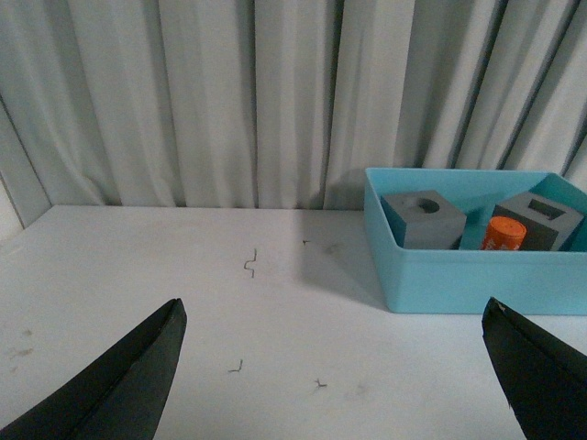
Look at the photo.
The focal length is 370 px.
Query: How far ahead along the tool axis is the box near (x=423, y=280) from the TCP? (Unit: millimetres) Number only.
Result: 256
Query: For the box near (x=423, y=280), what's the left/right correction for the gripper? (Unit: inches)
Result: right by 5.6
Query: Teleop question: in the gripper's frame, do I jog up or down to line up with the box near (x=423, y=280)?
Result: down
